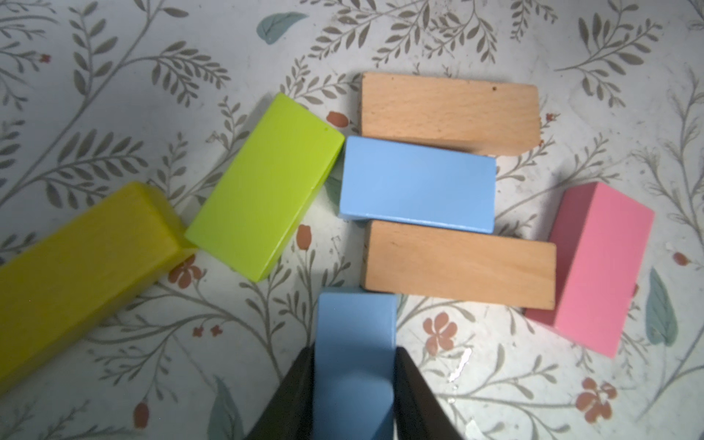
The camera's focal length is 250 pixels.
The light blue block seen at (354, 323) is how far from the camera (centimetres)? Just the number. 8.8
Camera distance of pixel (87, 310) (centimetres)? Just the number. 8.0
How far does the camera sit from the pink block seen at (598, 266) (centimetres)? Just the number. 9.9
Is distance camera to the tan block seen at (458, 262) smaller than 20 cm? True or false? true
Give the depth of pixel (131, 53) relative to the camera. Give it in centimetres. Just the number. 10.4
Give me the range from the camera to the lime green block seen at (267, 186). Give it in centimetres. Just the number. 9.0
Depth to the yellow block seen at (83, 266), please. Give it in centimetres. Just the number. 8.2
